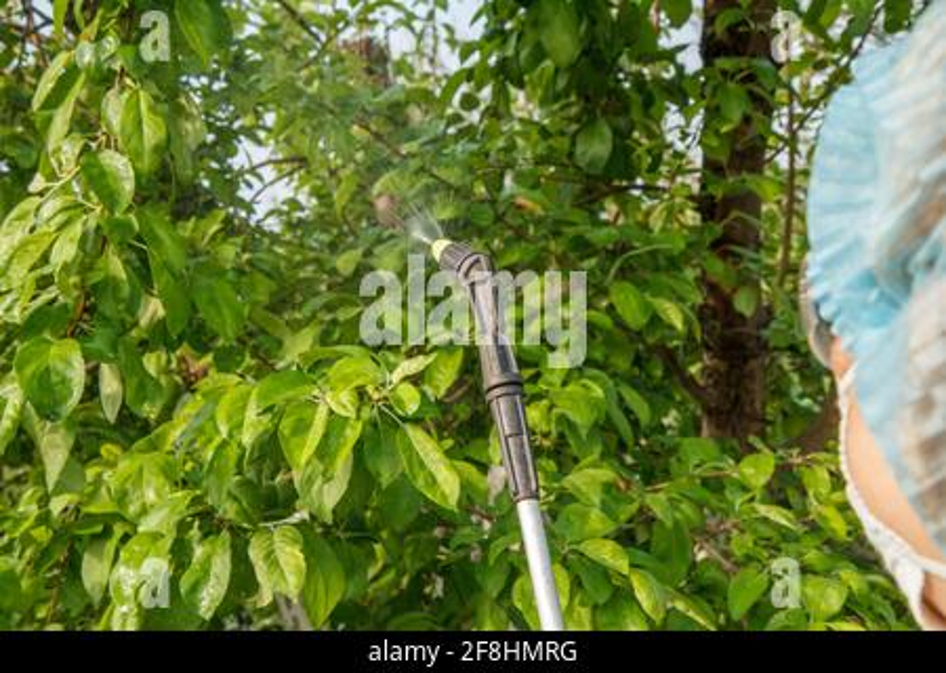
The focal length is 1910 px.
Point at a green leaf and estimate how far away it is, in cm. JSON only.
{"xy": [209, 575], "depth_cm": 160.9}
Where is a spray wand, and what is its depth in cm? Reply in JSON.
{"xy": [507, 417], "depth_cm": 135.9}
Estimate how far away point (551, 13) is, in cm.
203.0
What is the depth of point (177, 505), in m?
1.630
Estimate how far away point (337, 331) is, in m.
1.989
